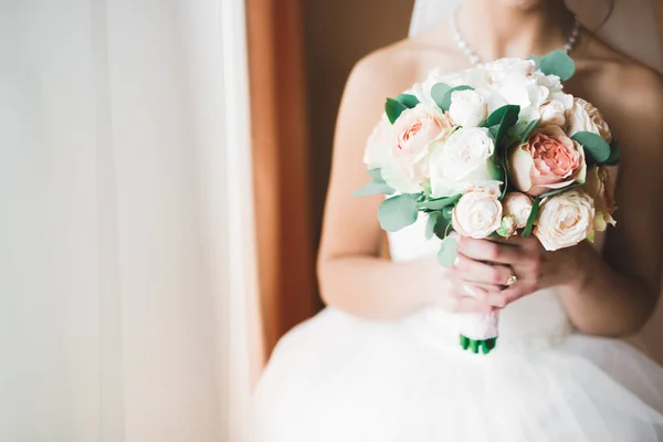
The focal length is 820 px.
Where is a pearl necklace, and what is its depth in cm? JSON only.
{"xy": [477, 60], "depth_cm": 99.2}
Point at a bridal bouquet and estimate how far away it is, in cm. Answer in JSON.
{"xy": [494, 161], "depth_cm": 80.3}
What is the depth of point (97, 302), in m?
0.875
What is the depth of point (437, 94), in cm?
84.7
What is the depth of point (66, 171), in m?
0.854
